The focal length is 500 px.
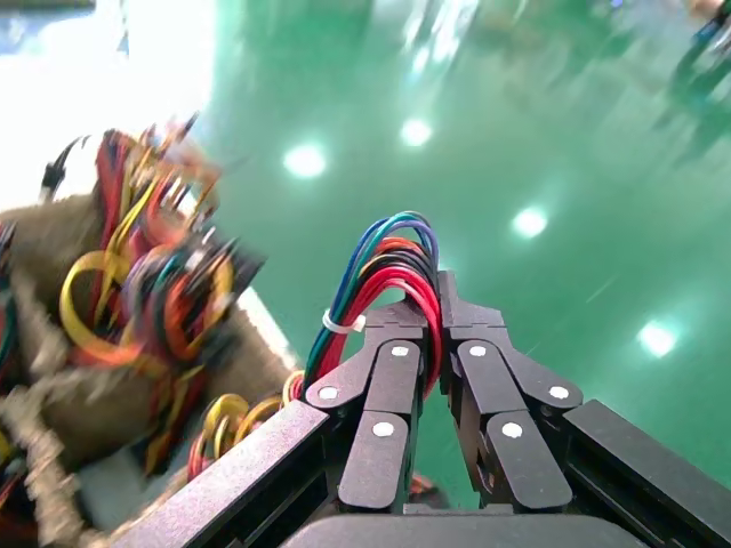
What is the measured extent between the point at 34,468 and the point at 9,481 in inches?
0.62

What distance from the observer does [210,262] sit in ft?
0.879

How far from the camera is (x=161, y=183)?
307mm

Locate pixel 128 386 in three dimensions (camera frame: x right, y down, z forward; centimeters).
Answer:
(-12.4, 5.9, 26.8)

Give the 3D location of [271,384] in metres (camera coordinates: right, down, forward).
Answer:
(-0.049, 0.057, 0.261)

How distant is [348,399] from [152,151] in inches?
10.70

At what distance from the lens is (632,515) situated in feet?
0.265

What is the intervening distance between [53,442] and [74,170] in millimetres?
167

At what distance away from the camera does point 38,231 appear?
0.288 metres

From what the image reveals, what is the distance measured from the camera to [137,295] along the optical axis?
22.1cm

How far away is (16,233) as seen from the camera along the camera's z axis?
28.2 centimetres

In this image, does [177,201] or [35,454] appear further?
[177,201]

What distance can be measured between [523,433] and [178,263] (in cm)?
19.4

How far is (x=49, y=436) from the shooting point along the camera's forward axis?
0.234 m

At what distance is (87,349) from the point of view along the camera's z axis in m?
0.275

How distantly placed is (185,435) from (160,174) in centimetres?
16.1

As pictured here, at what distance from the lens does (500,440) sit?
3.38 inches

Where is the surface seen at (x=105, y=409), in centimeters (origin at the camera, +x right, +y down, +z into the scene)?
(-13.5, 7.0, 26.5)
